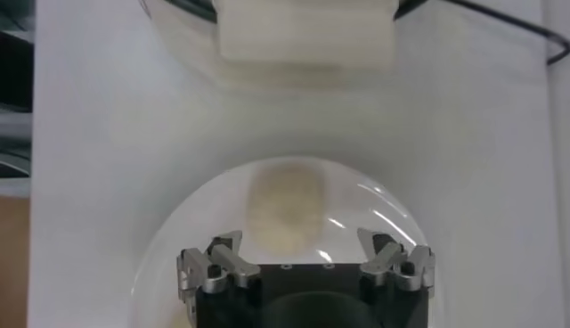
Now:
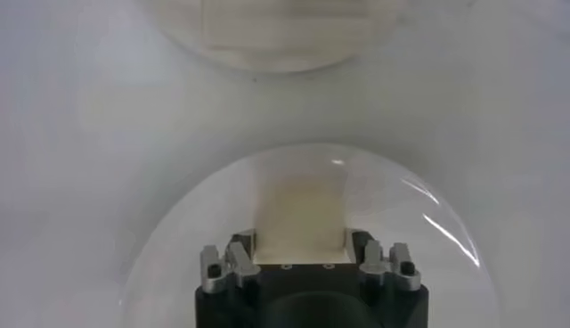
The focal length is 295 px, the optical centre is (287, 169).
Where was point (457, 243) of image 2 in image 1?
[412, 243]
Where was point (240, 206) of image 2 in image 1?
[234, 205]
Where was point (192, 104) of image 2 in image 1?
[196, 118]
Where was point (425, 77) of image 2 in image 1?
[394, 104]
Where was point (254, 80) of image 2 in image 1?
[249, 100]
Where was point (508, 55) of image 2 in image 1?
[464, 88]
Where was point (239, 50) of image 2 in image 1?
[238, 74]
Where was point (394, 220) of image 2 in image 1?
[361, 222]
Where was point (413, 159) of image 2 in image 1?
[380, 172]
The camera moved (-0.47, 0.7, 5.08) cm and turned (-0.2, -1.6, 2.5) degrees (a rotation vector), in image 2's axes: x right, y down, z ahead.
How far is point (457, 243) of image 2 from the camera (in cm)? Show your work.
Match in image 1: (412, 243)
Lens distortion: small
With the camera's turn undone = (412, 243) rotated by (0.2, 1.6, -2.5) degrees = (425, 237)
Disparity in x = 425 − 457 = -32 px
Pixels from centre = 425 − 287 = 138 px
Depth = (focal length × move right − pixels from centre × move ahead) / disparity = (295 × (-0.47) − 138 × 5.08) / (-32) = (-138.65 − 701.04) / (-32) = -839.69 / (-32) = 26.2 cm
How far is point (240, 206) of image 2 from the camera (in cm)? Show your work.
Match in image 1: (234, 205)
Lens distortion: small
With the camera's turn undone = (234, 205) rotated by (0.2, 1.6, -2.5) degrees = (244, 206)
Disparity in x = 244 − 240 = 4 px, too small to triangulate
Depth by eye ≈ 24.6 cm
